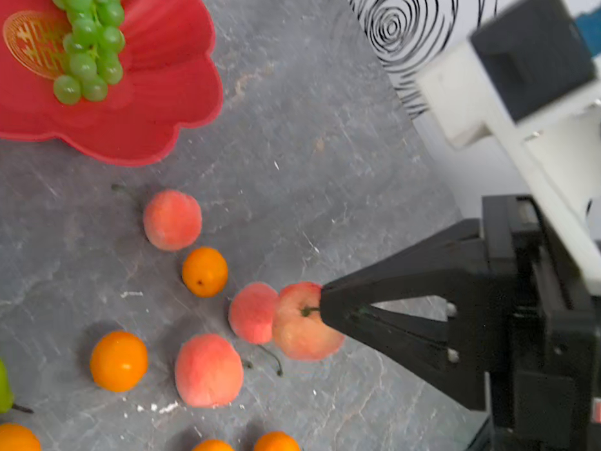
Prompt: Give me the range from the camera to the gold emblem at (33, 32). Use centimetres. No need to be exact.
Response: 33 cm

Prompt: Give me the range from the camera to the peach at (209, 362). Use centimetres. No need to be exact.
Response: 27 cm

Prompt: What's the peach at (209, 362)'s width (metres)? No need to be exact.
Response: 0.04 m

